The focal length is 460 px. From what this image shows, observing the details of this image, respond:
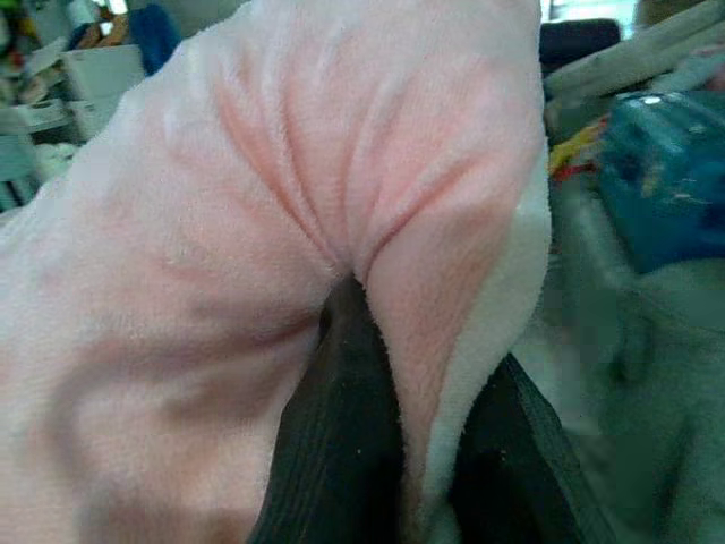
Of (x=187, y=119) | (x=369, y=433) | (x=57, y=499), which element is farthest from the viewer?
(x=187, y=119)

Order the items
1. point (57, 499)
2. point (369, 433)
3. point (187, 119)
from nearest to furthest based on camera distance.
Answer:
point (369, 433) → point (57, 499) → point (187, 119)

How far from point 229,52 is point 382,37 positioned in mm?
45

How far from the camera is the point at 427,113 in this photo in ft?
0.260

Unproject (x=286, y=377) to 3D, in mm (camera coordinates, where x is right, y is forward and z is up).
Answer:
(-17, 99, -24)

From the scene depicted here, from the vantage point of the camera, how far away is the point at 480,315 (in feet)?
0.206

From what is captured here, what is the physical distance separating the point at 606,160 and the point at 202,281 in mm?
1271

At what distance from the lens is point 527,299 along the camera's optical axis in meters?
0.073

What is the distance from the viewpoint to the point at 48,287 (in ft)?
0.317

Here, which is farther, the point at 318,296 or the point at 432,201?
the point at 318,296

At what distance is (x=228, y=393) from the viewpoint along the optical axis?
9.2 cm

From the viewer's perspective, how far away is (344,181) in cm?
8.9

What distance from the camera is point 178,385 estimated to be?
0.089m

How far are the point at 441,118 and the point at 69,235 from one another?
0.278 feet

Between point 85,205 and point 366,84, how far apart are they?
0.073 meters

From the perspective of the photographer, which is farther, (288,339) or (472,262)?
(288,339)

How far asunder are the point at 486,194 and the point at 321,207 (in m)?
0.037

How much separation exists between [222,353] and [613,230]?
110.9 centimetres

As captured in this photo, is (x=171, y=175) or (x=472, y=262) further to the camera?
(x=171, y=175)

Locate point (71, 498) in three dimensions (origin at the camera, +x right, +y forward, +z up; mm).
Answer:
(-50, 79, -40)

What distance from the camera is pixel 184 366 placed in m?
0.091

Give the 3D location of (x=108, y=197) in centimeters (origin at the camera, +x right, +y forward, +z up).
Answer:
(-5.8, 10.4, 1.6)

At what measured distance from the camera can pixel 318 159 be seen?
0.302 ft
